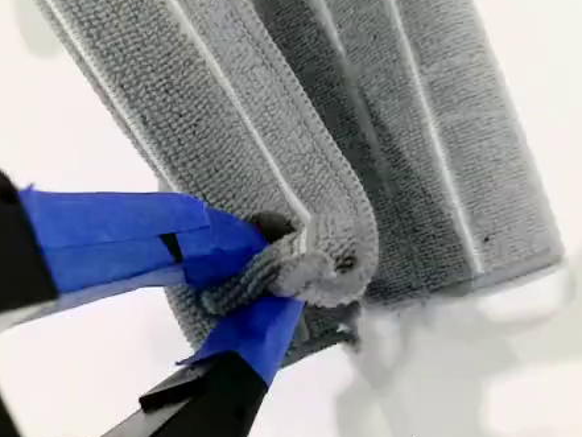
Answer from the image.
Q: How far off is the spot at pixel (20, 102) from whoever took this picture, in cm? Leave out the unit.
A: 30.0
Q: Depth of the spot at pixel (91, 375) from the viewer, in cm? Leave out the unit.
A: 29.1
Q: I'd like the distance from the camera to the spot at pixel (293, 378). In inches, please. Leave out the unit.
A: 9.2
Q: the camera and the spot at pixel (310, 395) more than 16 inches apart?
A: No
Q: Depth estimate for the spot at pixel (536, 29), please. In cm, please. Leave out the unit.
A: 16.7
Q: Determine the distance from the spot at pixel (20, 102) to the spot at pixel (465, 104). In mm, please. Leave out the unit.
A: 226
